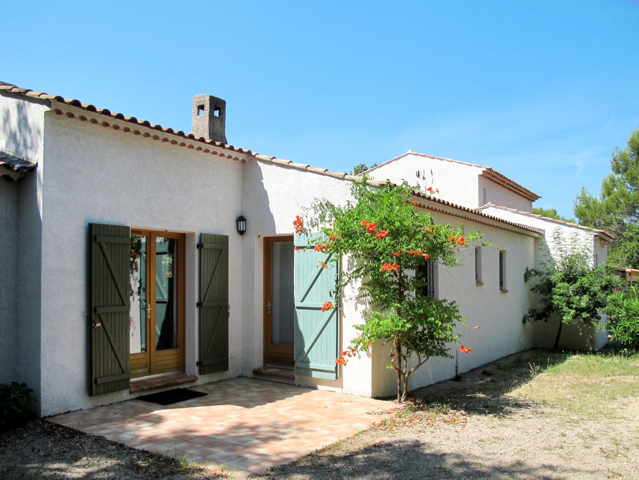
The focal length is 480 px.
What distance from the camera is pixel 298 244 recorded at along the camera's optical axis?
8.07 meters

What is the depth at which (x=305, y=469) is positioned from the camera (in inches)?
175

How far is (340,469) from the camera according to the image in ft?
14.6

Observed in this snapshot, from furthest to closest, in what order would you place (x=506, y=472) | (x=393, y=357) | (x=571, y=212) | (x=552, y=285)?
(x=571, y=212), (x=552, y=285), (x=393, y=357), (x=506, y=472)

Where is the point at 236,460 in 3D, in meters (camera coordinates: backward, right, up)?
(-4.70, -0.81, -2.15)

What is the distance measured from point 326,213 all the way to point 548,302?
7988mm

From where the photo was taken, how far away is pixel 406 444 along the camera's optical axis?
511 centimetres

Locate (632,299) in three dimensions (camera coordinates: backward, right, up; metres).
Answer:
(-11.70, 7.60, -1.44)

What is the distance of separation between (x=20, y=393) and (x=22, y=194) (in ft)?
8.08

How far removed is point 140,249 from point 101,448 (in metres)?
3.30

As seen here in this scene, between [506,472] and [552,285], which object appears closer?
[506,472]

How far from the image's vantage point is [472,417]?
623 centimetres

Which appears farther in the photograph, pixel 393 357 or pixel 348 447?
pixel 393 357

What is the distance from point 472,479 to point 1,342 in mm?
5696

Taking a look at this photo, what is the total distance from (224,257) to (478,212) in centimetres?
512

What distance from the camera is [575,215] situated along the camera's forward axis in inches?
1180

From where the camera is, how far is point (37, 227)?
19.6ft

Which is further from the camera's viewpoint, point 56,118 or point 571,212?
point 571,212

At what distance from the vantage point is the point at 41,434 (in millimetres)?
5387

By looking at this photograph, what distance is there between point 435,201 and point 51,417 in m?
6.28

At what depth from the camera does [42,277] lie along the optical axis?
5930 mm

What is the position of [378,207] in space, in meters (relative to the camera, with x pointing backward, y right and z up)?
(-6.90, 0.84, 0.47)

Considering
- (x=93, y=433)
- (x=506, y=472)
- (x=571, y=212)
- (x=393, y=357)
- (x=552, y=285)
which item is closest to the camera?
(x=506, y=472)
